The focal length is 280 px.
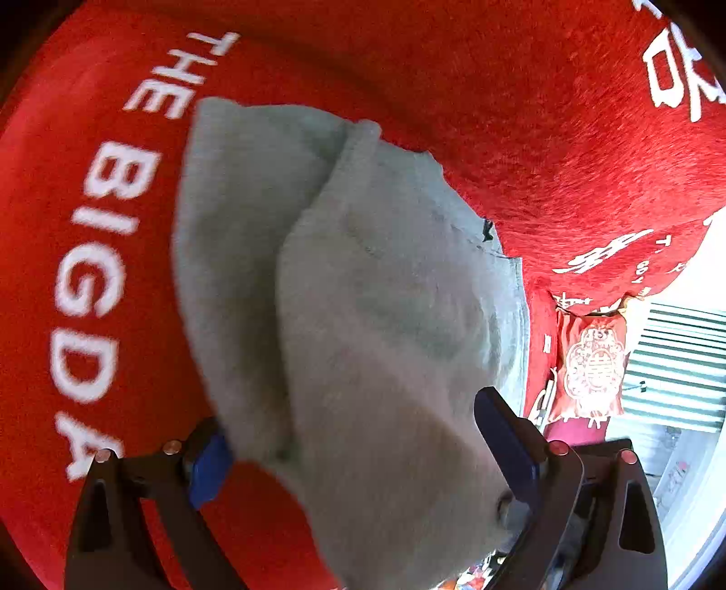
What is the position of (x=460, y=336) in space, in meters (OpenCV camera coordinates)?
(0.081, 0.023, 0.227)

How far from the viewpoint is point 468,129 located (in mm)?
171

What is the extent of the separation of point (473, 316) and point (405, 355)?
113 millimetres

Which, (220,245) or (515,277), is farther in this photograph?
(515,277)

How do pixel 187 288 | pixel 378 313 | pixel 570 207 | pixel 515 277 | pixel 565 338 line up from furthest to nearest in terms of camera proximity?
pixel 565 338 > pixel 515 277 > pixel 570 207 > pixel 378 313 > pixel 187 288

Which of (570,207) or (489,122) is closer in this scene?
(489,122)

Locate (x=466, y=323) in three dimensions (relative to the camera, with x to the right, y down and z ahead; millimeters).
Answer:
(90, 13, 237)

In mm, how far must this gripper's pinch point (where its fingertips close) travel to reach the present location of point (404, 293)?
69

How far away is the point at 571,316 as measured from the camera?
772mm

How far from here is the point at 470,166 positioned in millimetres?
221

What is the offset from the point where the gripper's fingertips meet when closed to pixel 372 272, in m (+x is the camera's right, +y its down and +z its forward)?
(0.005, -0.056, 0.031)

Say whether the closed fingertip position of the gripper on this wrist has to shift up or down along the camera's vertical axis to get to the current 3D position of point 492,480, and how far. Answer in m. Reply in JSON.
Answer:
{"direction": "down", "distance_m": 0.050}

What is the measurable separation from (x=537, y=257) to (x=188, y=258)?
488mm

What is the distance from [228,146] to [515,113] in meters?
0.189

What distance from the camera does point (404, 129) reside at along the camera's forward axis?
188mm

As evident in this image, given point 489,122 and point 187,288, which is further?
point 489,122

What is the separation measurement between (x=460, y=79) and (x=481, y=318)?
21.2 cm

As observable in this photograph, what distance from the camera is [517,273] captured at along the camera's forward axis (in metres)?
0.364

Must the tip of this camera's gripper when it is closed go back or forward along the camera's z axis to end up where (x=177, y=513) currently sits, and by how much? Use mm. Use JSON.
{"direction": "back", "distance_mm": 87}

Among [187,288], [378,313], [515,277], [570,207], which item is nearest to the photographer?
[187,288]

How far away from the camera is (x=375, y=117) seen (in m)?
0.176

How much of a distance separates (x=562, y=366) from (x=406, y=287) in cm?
94.4

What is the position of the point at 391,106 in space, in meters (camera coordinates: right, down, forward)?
(0.019, -0.147, 0.164)

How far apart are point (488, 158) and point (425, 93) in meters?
0.088

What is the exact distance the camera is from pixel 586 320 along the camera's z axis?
2.481 feet

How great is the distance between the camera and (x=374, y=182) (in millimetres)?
172

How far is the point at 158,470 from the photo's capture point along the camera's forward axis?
5.6cm
